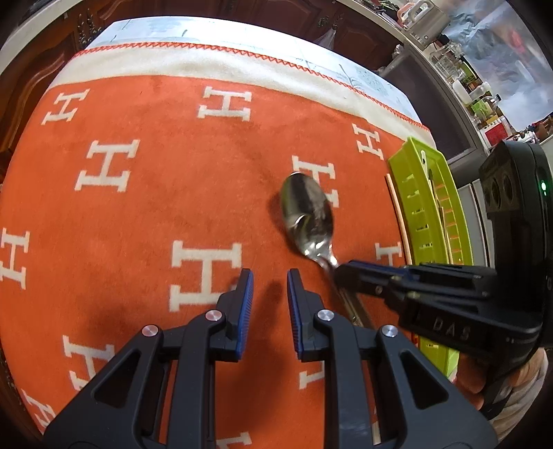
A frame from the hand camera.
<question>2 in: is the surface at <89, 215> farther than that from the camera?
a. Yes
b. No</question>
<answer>a. Yes</answer>
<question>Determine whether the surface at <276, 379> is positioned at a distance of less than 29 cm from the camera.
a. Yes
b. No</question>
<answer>a. Yes</answer>
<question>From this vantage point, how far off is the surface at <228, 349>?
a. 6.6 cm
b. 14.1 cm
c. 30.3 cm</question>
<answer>a. 6.6 cm</answer>
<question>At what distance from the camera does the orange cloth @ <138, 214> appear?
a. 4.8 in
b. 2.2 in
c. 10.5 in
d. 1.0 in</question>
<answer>a. 4.8 in</answer>
